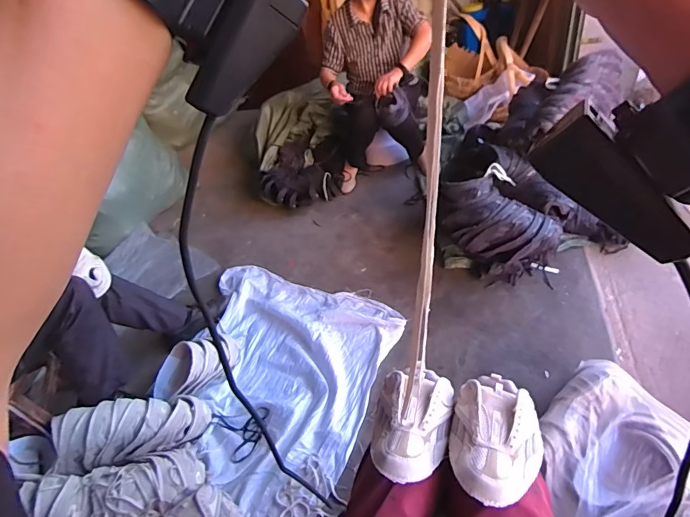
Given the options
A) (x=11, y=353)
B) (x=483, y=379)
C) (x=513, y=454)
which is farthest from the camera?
(x=483, y=379)

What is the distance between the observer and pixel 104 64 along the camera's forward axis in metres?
0.169

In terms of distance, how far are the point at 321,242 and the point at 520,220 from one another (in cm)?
79.0

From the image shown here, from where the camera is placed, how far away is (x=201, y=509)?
0.892 m

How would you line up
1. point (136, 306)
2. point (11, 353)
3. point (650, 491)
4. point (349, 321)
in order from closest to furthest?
point (11, 353)
point (650, 491)
point (136, 306)
point (349, 321)

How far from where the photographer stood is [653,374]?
3.808 feet

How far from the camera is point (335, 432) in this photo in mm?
1124

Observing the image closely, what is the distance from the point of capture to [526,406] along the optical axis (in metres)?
0.645

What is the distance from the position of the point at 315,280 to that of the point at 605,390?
0.977m

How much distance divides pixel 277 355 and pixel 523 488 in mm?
896

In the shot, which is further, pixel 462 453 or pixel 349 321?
pixel 349 321

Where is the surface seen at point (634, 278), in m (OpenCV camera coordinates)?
(0.990, 0.067, 1.456)

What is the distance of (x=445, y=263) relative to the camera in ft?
5.079

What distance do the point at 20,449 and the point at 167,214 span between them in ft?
3.870

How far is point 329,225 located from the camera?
1.859 m

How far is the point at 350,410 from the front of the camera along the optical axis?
1172 millimetres

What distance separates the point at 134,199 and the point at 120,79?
1.843 metres

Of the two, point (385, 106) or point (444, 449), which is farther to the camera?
point (385, 106)

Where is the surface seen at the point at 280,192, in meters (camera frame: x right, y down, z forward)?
(-0.283, -0.289, 1.874)

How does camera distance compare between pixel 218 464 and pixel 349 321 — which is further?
pixel 349 321

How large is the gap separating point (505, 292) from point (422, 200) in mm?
607

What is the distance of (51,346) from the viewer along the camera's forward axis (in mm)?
973

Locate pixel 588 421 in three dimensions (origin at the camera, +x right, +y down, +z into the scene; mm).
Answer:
(529, 353, 922)
